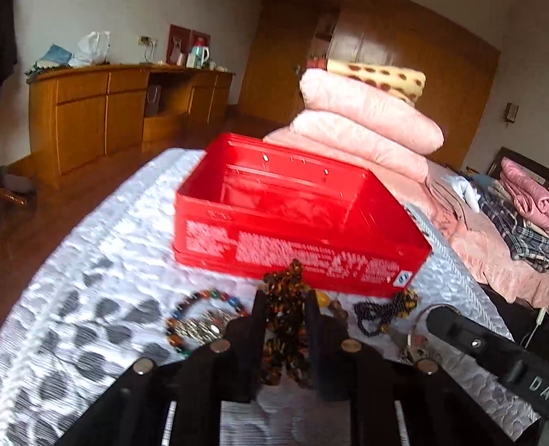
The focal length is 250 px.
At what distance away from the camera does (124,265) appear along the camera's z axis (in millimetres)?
195

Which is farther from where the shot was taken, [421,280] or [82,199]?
[82,199]

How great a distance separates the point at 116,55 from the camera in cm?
140.6

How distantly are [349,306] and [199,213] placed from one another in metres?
0.157

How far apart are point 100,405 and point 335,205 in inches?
16.36

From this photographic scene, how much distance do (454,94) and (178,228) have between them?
3.884 m

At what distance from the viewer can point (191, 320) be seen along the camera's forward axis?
0.164m

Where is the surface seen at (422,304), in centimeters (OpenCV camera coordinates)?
(16.8, 9.2, 24.3)

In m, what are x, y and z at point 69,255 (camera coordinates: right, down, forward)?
(-0.196, 0.027, 0.182)

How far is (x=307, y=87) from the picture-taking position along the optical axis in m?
0.946

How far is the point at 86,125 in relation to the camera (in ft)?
3.672

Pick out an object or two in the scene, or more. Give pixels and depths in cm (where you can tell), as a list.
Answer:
- open red box (285, 251): 20.8 cm
- brown amber bead string (287, 329)
- grey patterned bedspread (78, 296): 15.2 cm
- wooden cabinet (99, 102): 113.3 cm
- multicoloured bead bracelet (202, 317)
- dark bead necklace (379, 313)

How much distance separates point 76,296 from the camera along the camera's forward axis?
0.152m

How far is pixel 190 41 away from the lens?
85.86 inches

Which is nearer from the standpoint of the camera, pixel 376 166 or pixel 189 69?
pixel 376 166

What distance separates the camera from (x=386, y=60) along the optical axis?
2647 millimetres

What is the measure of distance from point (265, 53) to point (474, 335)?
4.386 meters

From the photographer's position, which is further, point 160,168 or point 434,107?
point 434,107
